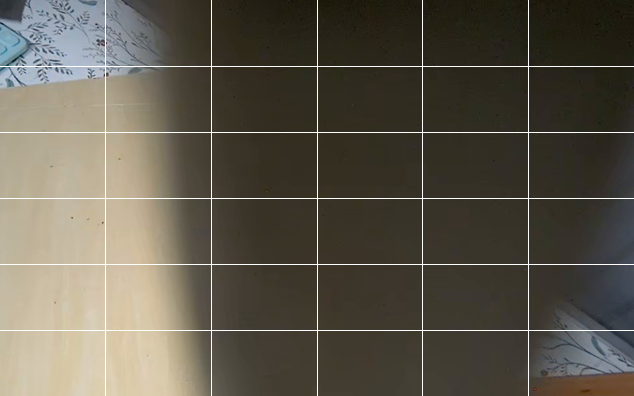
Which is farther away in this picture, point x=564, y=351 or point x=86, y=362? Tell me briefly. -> Point x=564, y=351 is further away.
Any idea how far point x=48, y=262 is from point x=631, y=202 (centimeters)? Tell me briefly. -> About 57.2 centimetres.
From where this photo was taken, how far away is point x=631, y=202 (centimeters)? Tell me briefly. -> Looks like 48.4 centimetres.
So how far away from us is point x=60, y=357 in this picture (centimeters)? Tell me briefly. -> Maybe 31.0 centimetres.
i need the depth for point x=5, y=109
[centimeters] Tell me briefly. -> I'd say 45.9 centimetres.
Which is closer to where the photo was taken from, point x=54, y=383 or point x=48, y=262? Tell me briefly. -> That's point x=54, y=383.
